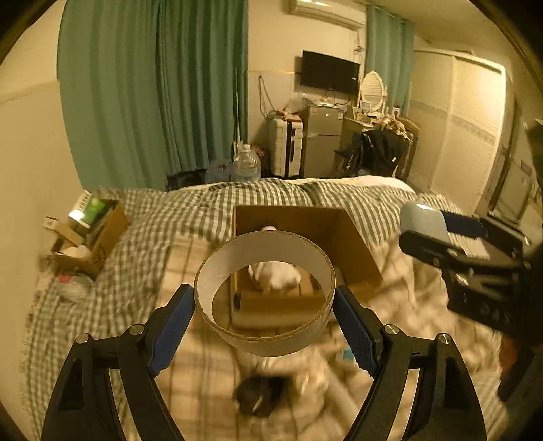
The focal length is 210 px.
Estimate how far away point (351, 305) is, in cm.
8.7
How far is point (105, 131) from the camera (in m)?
0.776
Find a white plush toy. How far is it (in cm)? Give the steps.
Position in the image: (272, 276)
Edges: (253, 279), (298, 271)
Span in pixels = sqrt((298 - 253)**2 + (279 - 271)**2) = 46 px
Real span ~ 7.6 cm
Depth = focal length * real span / span in pixels = 210 * 7.6 / 46 = 34.7 cm
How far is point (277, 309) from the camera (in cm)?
25.4
